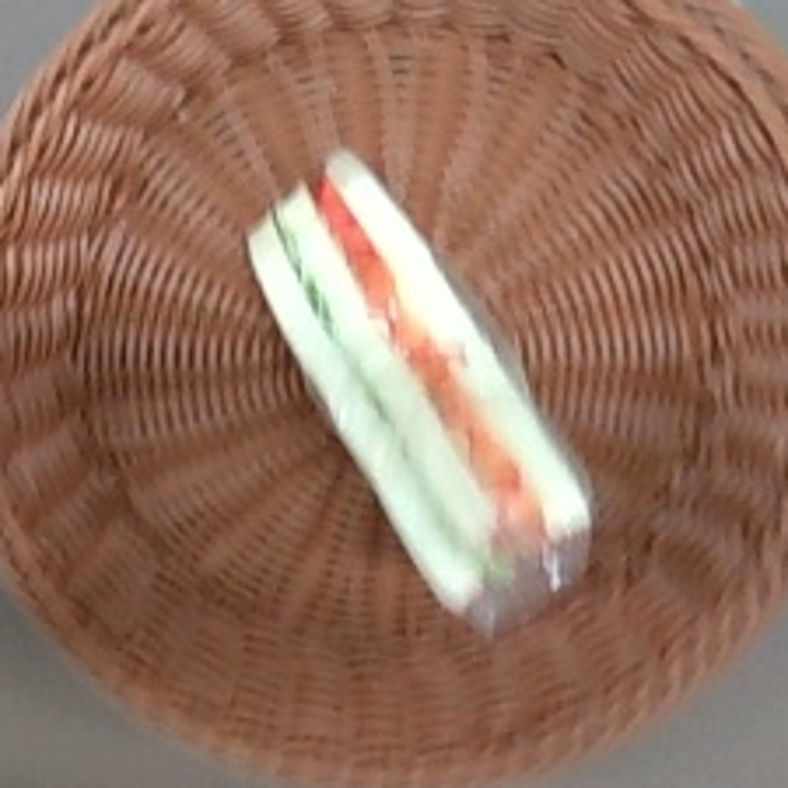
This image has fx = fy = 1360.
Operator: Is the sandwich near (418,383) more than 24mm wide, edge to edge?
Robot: Yes.
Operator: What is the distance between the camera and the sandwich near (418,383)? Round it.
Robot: Roughly 39cm.
